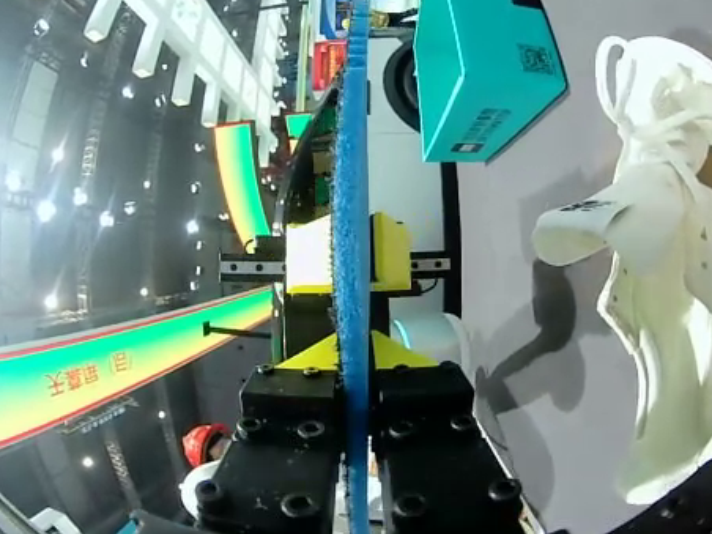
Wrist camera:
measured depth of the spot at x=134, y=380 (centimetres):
473.0
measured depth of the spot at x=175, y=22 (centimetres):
469.9
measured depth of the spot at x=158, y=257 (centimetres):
552.7
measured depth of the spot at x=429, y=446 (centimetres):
7.0
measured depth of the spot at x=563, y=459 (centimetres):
32.9
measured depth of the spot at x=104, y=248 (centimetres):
443.9
